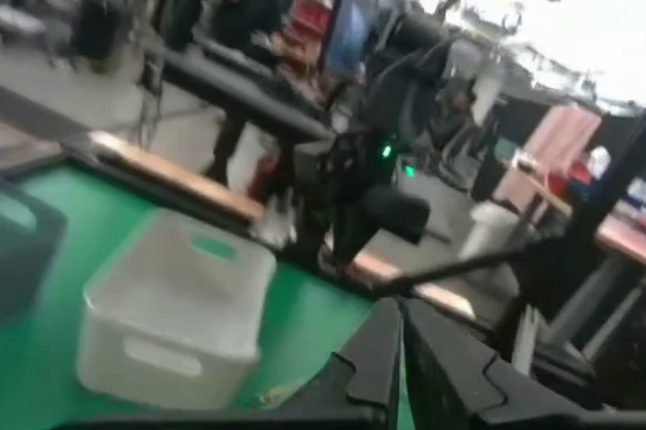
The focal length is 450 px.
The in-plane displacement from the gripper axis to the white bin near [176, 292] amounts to 0.22 metres to the left and 0.17 metres down.
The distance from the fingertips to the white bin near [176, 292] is 0.44 metres.
